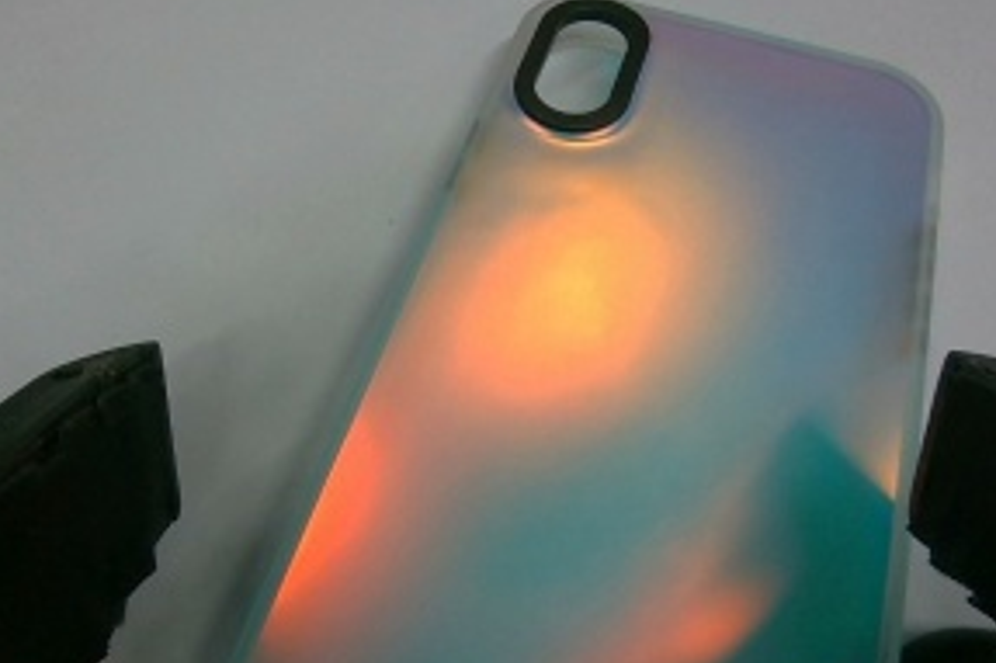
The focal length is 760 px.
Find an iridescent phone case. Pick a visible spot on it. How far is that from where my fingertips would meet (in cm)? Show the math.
Where the fingertips would meet: pixel (536, 398), depth ≈ 11.4 cm
Iridescent phone case: pixel (588, 584), depth ≈ 8.6 cm
Ahead = object depth - fingertip depth = 8.6 - 11.4 = -2.8 cm
Right of the fingertips ≈ 0.4 cm
Down from the fingertips ≈ 2.0 cm
Distance = sqrt(ahead^2 + right^2 + down^2) = sqrt((-2.8)^2 + 0.4^2 + 2.0^2) = 3.5 cm
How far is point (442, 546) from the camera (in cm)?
8.8
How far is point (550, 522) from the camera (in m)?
0.089
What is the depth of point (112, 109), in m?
0.136
